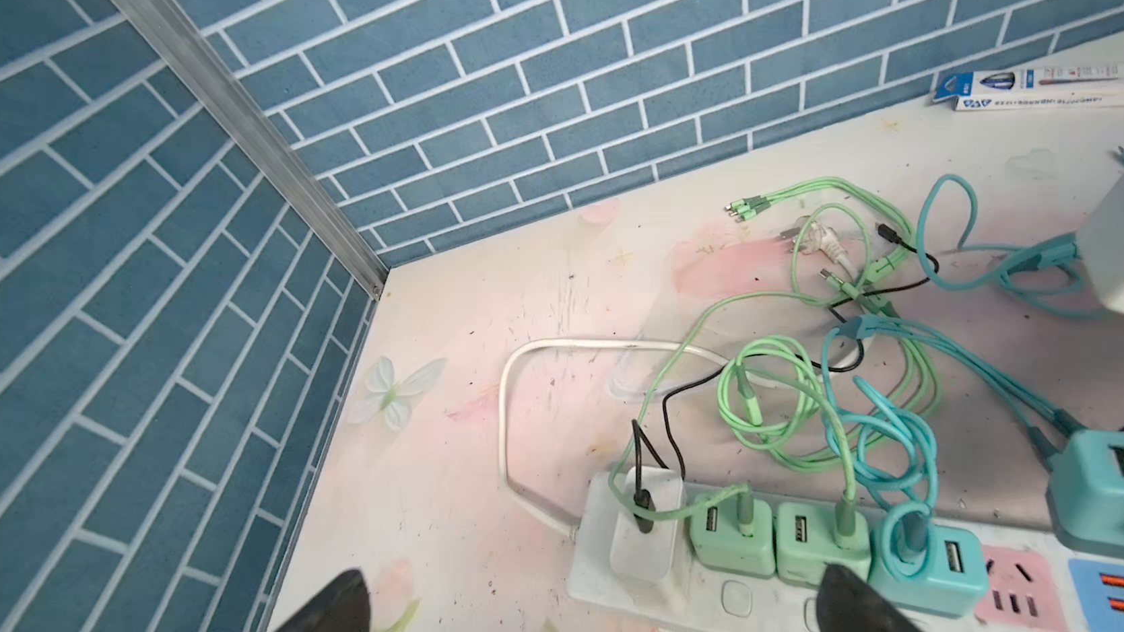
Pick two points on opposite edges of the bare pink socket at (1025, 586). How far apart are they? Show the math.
True size ≈ 3.4 cm
Edges: (1019, 625), (1032, 552)
Size in pixels = √((1032 − 1019)² + (625 − 552)²) = 74 px
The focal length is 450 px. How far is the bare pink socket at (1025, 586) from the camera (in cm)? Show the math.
Distance from the camera = focal length × true size ÷ size in pixels = 450 × 3.4 ÷ 74 = 20.7 cm
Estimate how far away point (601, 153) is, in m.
0.591
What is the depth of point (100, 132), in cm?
39.0
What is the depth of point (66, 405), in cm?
32.6
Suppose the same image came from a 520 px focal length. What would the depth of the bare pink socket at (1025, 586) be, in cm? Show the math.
Distance from the camera = focal length × true size ÷ size in pixels = 520 × 3.4 ÷ 74 = 23.9 cm
